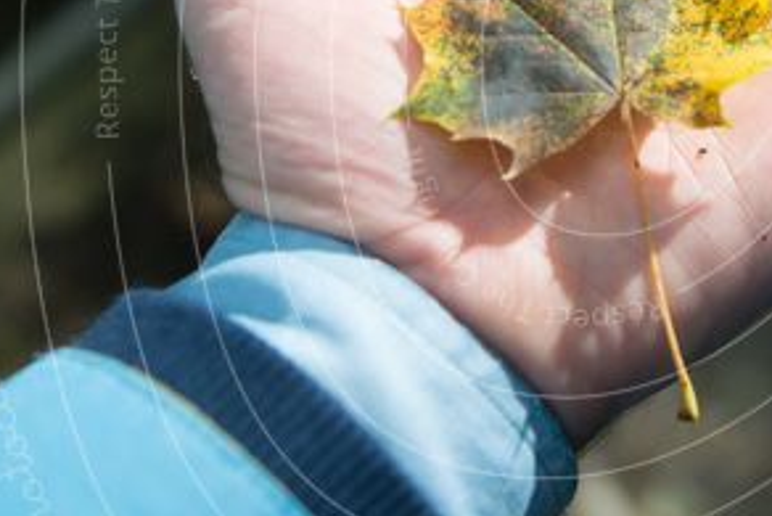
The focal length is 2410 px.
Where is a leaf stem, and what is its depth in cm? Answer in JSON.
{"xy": [659, 279], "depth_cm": 40.0}
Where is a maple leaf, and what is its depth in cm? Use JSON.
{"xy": [601, 6], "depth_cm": 39.8}
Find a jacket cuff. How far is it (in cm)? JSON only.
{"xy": [366, 414], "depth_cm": 37.3}
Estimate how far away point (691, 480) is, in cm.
51.4
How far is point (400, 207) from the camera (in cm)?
39.1
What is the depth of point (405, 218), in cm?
39.2
